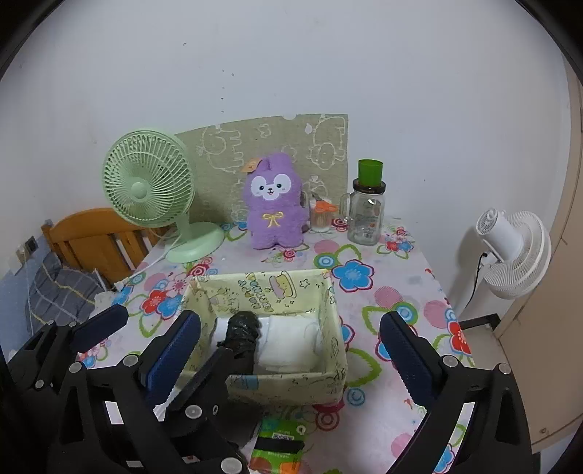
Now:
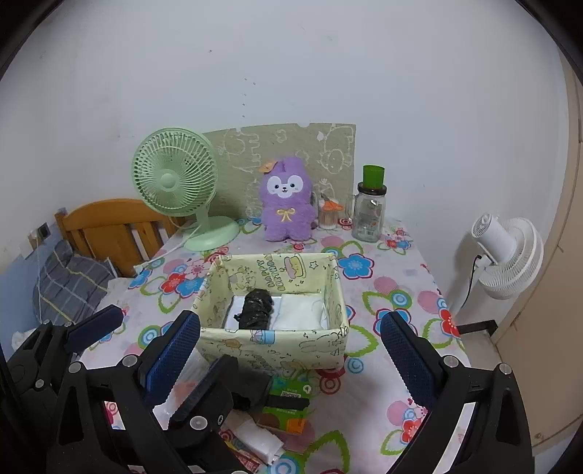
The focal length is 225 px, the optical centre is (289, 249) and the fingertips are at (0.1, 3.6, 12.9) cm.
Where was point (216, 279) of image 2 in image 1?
[194, 303]
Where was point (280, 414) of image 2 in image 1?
[271, 457]
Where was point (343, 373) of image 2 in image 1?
[342, 407]
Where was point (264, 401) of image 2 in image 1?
[253, 443]
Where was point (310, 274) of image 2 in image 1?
[301, 294]
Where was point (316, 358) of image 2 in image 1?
[309, 397]
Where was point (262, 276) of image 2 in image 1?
[245, 297]
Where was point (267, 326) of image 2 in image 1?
[254, 357]
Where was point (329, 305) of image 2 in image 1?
[324, 332]
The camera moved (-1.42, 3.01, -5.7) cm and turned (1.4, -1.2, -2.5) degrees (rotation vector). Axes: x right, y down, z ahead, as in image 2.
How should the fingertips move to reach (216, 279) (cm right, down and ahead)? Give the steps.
In image 1: (194, 303)
Lens distortion: too large to triangulate
Depth ≈ 34.4 cm
Right of the camera ≈ -11.7 cm
Down from the camera ≈ 4.7 cm
From the fingertips = (right, down, depth) - fingertips = (-11.7, 4.7, 34.4) - (0.1, 3.6, 12.9) = (-11.8, 1.1, 21.5) cm
Would the fingertips close on that exact spot? no
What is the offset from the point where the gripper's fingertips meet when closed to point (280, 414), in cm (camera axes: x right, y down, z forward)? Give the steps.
In image 1: (271, 457)
Lens distortion: too large to triangulate
Depth ≈ 21.2 cm
Right of the camera ≈ -1.2 cm
Down from the camera ≈ 19.2 cm
From the fingertips = (right, down, depth) - fingertips = (-1.2, 19.2, 21.2) - (0.1, 3.6, 12.9) = (-1.3, 15.6, 8.3) cm
Would the fingertips close on that exact spot? no
